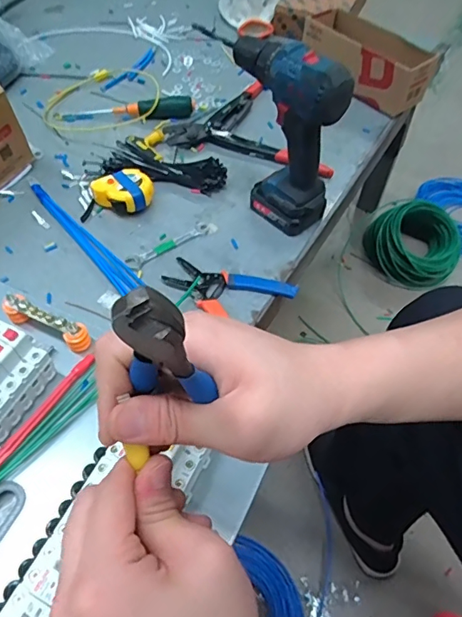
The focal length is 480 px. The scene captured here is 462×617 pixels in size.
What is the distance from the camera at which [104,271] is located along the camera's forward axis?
0.62 m

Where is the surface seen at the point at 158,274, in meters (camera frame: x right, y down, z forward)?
(-0.092, -0.042, 0.612)

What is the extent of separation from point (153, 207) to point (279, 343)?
1.567ft

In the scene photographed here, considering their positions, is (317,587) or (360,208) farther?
(360,208)

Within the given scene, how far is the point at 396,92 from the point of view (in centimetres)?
84.0

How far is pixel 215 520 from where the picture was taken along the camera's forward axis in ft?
1.44

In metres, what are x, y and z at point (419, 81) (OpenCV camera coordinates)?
(0.319, -0.384, 0.817)

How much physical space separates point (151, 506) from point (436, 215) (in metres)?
1.21

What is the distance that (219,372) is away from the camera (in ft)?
0.76

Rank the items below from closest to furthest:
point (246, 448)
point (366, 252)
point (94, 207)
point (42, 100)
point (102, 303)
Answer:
point (246, 448)
point (102, 303)
point (94, 207)
point (42, 100)
point (366, 252)

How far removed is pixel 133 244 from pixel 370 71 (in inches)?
20.85

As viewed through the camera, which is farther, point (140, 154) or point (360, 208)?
point (360, 208)

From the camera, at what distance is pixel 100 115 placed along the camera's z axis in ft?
2.73

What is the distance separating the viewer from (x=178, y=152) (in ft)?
2.54

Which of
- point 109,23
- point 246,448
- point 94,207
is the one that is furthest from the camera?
point 109,23

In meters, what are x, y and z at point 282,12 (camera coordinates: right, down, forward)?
(0.108, -0.617, 1.007)

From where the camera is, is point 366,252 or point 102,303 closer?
point 102,303

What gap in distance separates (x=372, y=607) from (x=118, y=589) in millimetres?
764

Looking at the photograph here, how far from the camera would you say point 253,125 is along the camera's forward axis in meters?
0.83

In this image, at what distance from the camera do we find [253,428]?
0.22 m

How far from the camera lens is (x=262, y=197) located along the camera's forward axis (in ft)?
2.20

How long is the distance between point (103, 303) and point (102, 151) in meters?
0.26

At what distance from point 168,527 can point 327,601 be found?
70.9cm
